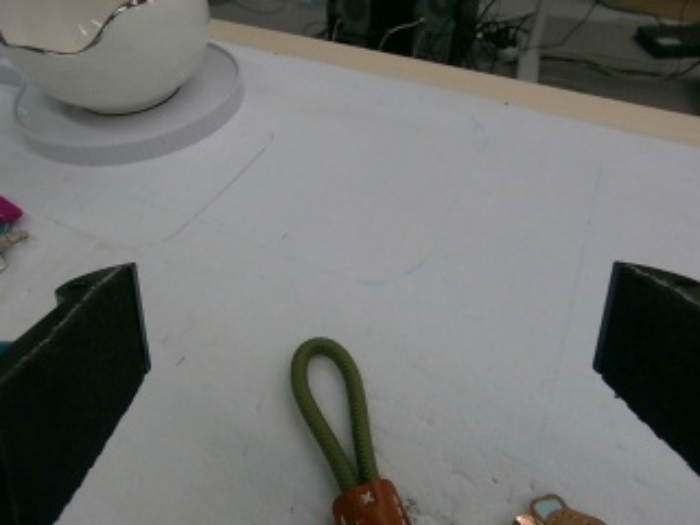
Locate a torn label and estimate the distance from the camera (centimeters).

Not in this picture.

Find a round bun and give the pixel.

No round bun in this image.

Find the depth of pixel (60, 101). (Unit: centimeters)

33.0

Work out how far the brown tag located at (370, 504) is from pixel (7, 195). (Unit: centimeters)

28.1

